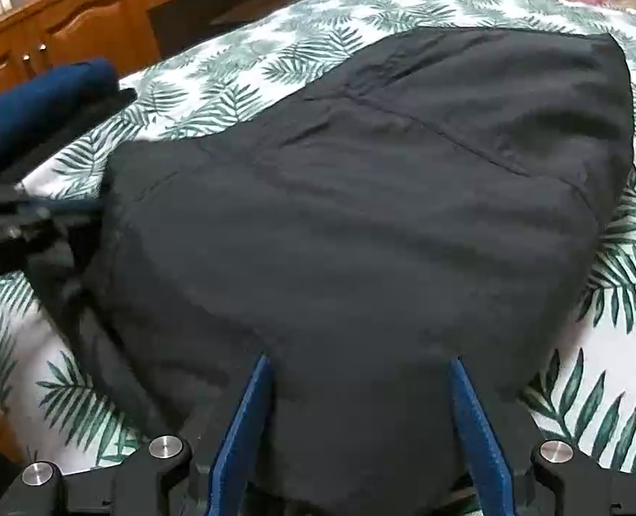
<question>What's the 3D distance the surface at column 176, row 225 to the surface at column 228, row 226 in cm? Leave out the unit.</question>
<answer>2.3</answer>
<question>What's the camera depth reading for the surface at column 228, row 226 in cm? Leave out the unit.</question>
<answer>17.2</answer>
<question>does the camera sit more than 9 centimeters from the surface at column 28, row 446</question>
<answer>yes</answer>
